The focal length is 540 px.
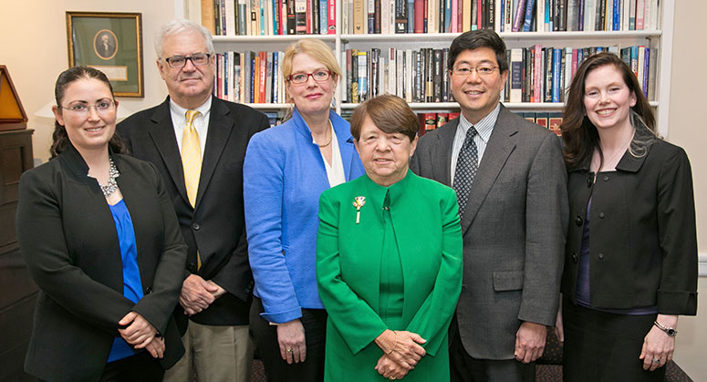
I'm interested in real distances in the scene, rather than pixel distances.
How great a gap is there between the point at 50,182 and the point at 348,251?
2.83ft

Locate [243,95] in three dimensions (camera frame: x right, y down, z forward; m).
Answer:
(-0.70, -0.61, 3.42)

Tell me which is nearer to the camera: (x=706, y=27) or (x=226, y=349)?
(x=226, y=349)

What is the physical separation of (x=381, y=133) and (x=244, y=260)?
724 millimetres

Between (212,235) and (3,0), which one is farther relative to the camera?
(3,0)

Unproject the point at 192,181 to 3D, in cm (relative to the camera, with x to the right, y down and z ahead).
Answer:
(-58, -3, 195)

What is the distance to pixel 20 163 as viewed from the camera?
10.8 ft

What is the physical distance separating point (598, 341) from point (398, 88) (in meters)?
2.01

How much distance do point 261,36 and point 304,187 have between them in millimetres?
1866

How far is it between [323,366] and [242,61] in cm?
220

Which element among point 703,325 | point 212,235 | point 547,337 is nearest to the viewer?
point 212,235

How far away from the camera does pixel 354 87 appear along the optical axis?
3.37 meters

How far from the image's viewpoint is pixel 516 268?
1762 millimetres

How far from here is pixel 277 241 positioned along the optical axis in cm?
173

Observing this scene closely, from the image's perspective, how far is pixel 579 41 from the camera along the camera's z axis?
3414 mm

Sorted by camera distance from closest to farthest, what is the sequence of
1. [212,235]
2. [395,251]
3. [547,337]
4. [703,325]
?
[395,251]
[212,235]
[547,337]
[703,325]

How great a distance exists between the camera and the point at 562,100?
329 centimetres

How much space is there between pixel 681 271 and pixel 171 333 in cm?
163

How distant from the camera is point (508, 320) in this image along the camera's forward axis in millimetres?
1765

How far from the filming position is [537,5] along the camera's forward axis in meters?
3.22

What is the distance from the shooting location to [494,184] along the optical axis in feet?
5.74

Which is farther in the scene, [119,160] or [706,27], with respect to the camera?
[706,27]

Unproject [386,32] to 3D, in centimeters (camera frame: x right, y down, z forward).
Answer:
(20, -97, 331)
